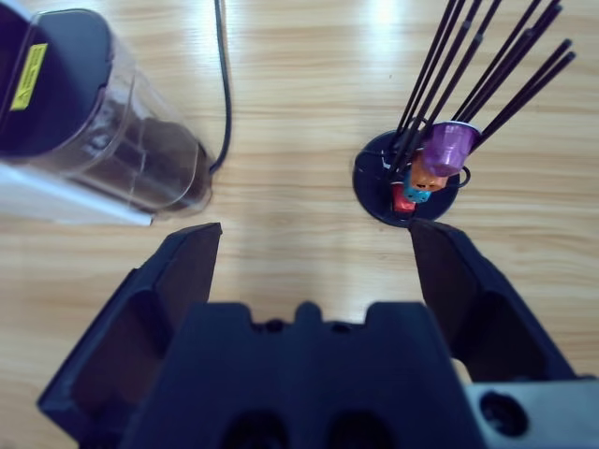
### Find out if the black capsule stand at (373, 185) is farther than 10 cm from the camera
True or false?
True

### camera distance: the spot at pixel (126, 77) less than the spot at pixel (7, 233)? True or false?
True

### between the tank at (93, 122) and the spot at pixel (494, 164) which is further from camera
spot at pixel (494, 164)

